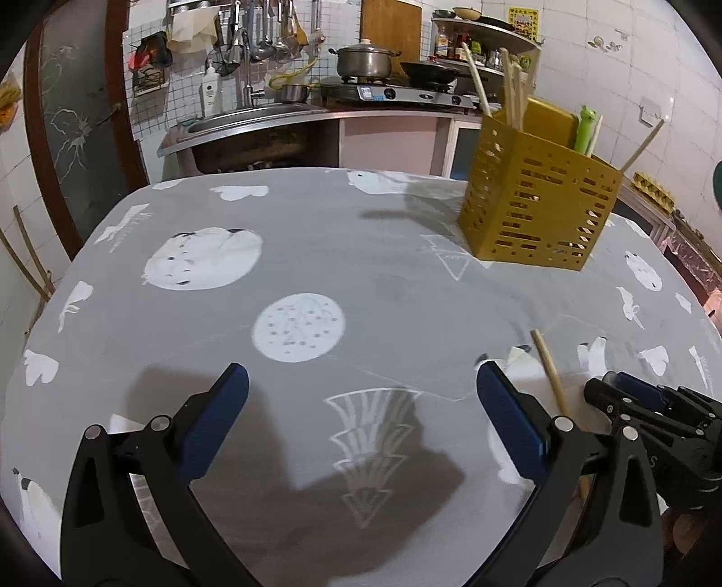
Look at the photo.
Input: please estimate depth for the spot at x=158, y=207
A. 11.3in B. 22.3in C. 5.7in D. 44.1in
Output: A. 11.3in
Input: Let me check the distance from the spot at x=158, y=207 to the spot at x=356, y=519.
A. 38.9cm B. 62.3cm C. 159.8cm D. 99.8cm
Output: A. 38.9cm
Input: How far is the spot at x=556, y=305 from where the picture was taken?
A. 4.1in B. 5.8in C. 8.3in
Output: C. 8.3in
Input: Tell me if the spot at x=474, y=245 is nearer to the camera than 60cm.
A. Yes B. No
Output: A. Yes
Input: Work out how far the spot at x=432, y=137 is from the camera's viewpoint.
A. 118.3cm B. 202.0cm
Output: A. 118.3cm
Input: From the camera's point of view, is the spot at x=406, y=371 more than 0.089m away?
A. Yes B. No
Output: A. Yes
